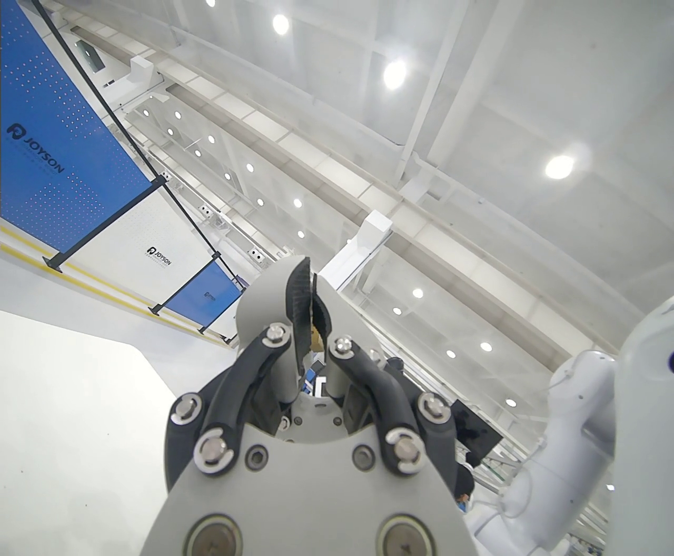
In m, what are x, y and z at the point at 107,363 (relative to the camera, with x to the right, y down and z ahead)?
(-0.417, 0.162, 0.476)

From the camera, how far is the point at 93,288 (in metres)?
2.202

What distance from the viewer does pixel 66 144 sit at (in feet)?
4.920

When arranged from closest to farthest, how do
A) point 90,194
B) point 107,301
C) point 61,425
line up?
point 61,425 < point 90,194 < point 107,301

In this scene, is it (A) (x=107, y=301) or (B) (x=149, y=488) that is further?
(A) (x=107, y=301)

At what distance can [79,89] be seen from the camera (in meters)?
1.395

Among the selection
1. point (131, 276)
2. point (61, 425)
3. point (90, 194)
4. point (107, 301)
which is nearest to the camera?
point (61, 425)

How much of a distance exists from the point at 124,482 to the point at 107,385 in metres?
0.190

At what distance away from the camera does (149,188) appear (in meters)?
2.168

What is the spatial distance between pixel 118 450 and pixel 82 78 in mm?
2162

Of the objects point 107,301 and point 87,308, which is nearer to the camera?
point 87,308

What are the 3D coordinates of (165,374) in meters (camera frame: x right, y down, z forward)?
(-1.327, 0.806, 2.123)

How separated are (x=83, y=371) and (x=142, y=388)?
13.2 cm

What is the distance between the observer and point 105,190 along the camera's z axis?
1.885 metres

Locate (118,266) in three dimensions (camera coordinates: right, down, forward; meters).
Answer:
(-1.988, -0.143, 2.425)

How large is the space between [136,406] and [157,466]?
0.127 metres

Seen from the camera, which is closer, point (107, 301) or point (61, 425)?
point (61, 425)

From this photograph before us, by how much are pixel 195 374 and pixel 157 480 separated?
269.2cm

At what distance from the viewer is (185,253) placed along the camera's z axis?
3020mm

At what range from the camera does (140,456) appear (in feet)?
1.160

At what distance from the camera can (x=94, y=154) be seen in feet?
5.503

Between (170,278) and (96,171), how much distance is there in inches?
62.06

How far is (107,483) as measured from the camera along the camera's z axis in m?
0.276
